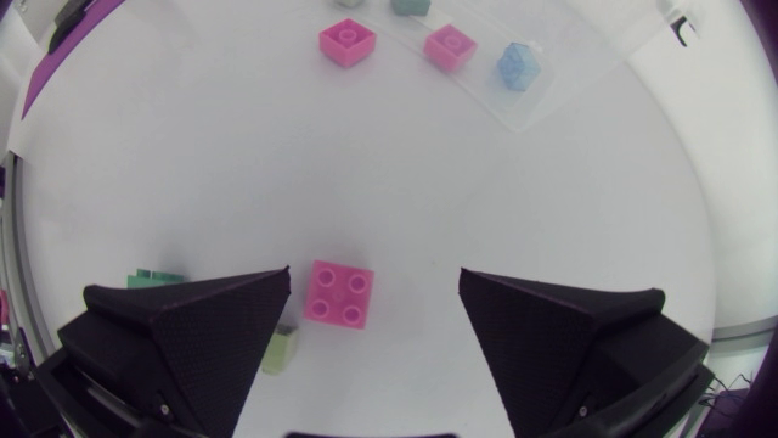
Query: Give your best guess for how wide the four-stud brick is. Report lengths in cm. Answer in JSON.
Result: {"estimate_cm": 3.1}
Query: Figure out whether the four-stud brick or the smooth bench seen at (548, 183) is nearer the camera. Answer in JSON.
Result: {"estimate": "four-stud brick"}
